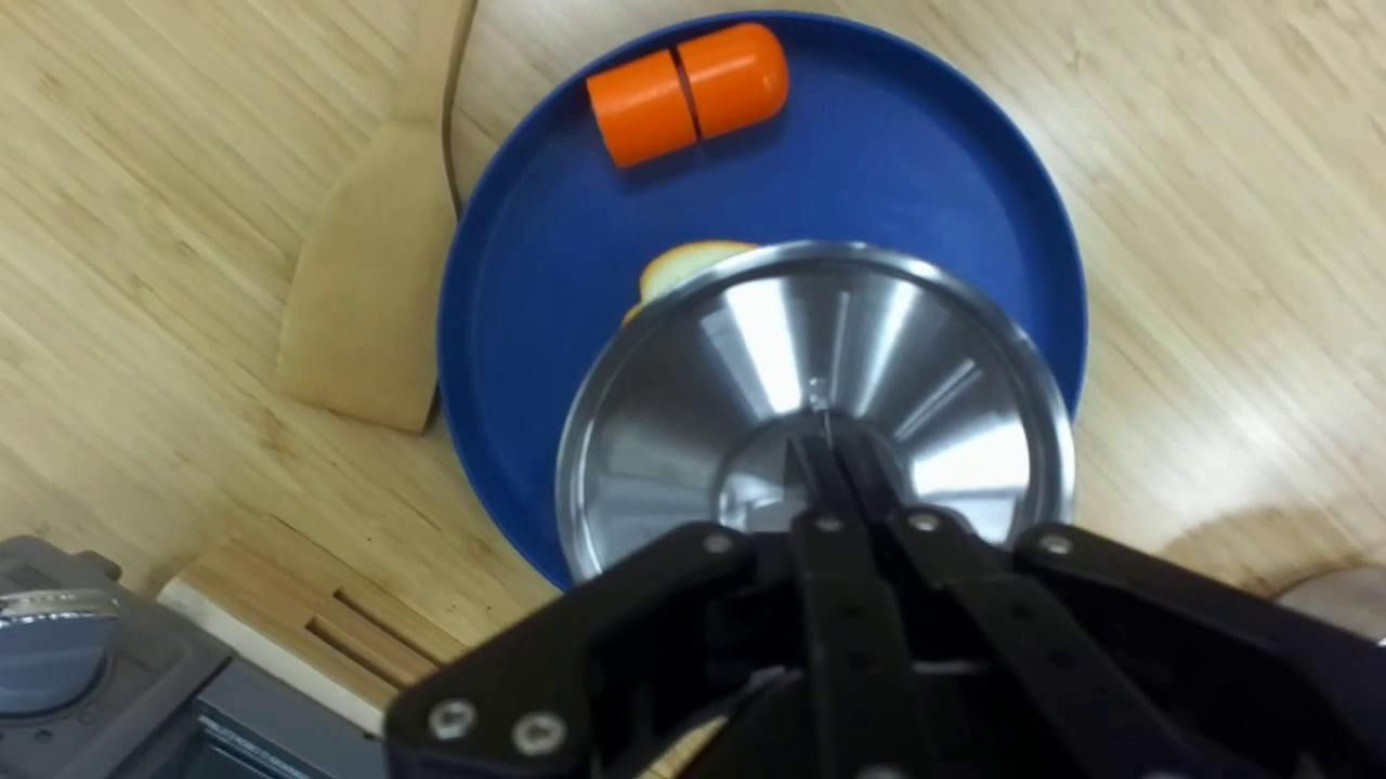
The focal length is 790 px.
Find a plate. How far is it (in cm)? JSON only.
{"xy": [888, 161], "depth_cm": 30.8}
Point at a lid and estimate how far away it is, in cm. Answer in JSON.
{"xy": [816, 347], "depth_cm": 17.4}
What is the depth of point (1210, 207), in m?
0.311
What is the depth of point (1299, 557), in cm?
34.2
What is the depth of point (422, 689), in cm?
8.9
